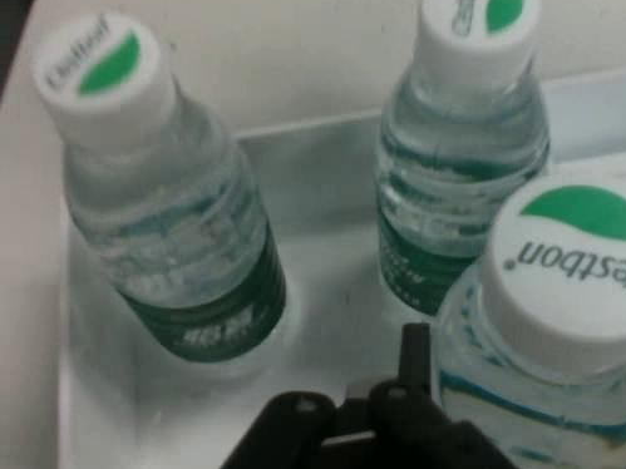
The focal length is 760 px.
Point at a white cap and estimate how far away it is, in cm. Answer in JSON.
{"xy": [104, 83], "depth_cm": 18.8}
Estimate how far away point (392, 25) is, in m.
0.450
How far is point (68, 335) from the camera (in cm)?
27.8
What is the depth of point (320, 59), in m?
0.439
